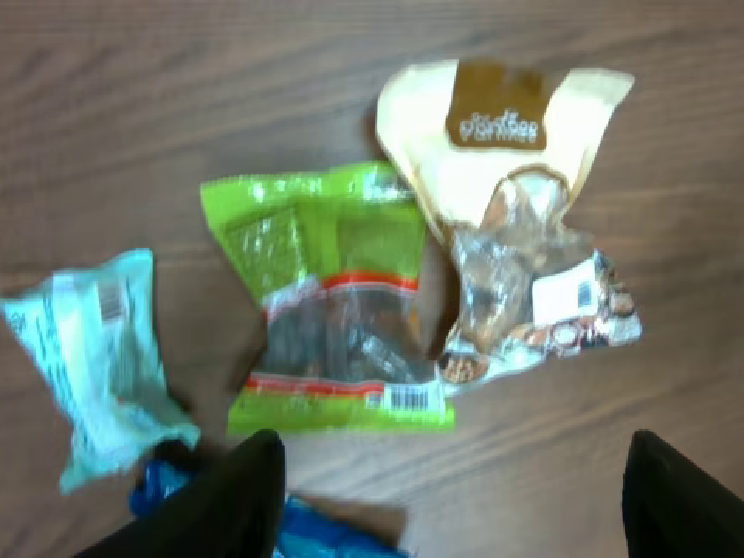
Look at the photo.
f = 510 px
Question: Is the pale green wipes pack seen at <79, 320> rightward of where the gripper currently is?
Answer: no

Question: Does the direction the gripper faces take it within 1.7 inches of the green packet seen at <316, 231>?
Answer: no

Question: Figure out the distance from the fingertips to the white barcode label seen at <564, 292>. Give it in inches. Write numbers in words.
Answer: ten inches

Question: How far to go forward till I'm level with the green packet seen at <316, 231>? Give it in inches. Write numbers in words.
Answer: nine inches

Question: How much distance separates the camera from the pale green wipes pack? Give it in inches. Write numbers in words.
Answer: eleven inches

